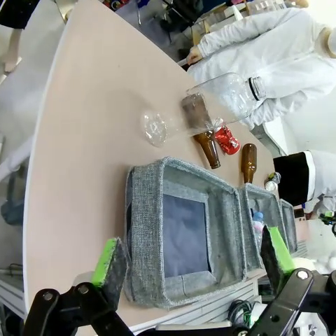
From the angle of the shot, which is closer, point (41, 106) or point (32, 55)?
point (41, 106)

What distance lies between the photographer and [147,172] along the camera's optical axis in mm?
376

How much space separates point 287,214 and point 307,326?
0.52 metres

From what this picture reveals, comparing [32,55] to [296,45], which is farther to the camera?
[32,55]

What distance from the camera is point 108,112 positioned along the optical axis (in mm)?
410

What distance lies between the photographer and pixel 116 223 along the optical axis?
372 mm

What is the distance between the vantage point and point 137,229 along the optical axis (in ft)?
1.16

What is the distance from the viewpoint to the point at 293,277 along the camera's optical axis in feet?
0.28

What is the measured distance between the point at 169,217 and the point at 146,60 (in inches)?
13.54

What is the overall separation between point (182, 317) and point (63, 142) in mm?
586

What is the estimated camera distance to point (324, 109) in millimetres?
3030

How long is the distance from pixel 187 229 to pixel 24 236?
330mm

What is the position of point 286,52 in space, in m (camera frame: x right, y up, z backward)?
(0.486, 0.485, -0.904)

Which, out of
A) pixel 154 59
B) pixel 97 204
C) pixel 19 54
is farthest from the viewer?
pixel 19 54

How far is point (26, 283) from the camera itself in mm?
237

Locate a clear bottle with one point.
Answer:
(227,95)

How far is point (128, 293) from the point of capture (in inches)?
13.60

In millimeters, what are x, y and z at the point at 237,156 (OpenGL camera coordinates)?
(238, 40, -844)
